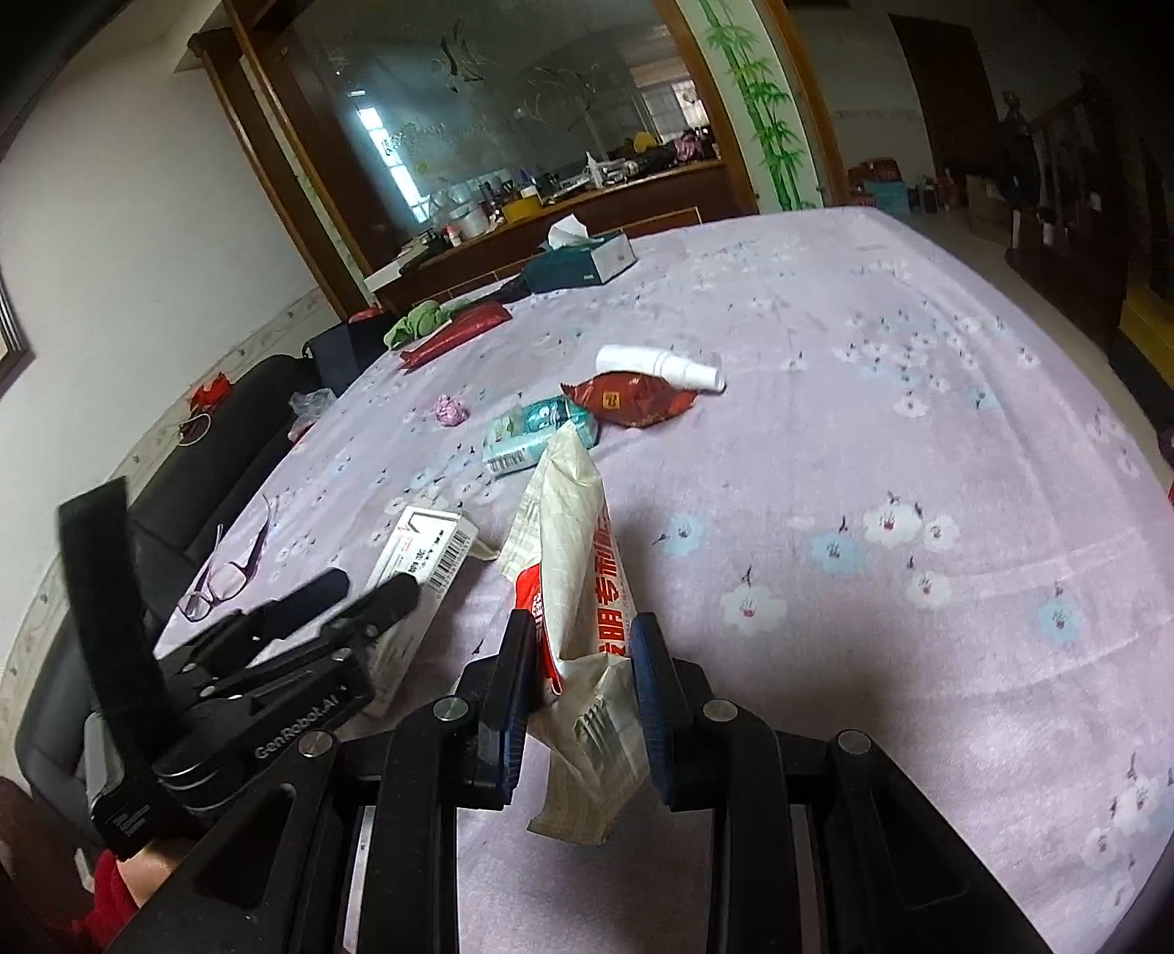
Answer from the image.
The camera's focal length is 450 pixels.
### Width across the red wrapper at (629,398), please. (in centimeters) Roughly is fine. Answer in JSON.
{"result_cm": 3}

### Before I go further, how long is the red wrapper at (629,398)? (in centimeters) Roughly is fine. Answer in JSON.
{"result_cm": 8}

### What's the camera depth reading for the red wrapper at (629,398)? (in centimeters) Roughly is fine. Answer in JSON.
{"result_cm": 25}

